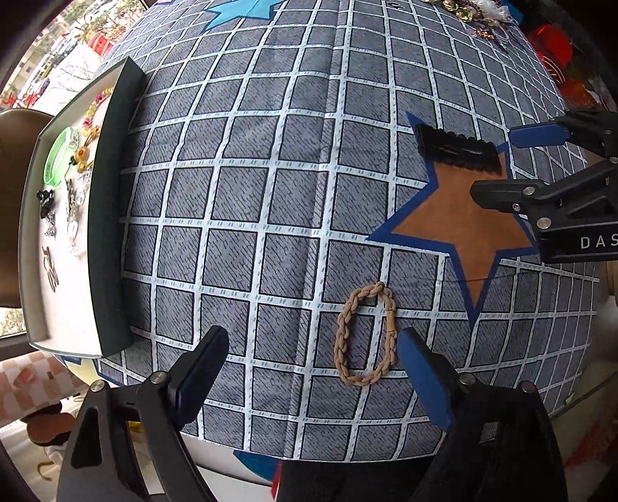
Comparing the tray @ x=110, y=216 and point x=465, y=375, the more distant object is the tray @ x=110, y=216.
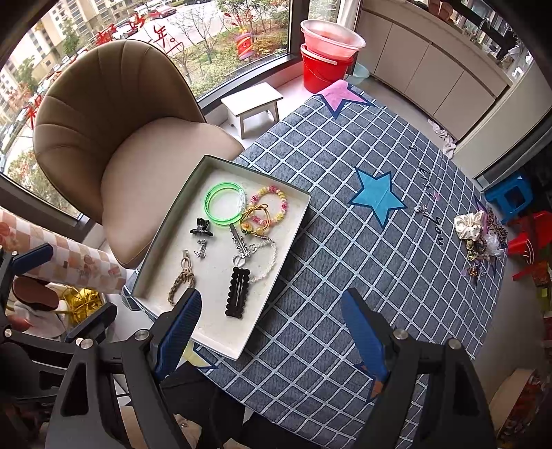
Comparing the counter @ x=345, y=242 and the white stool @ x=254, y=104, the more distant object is the white stool.
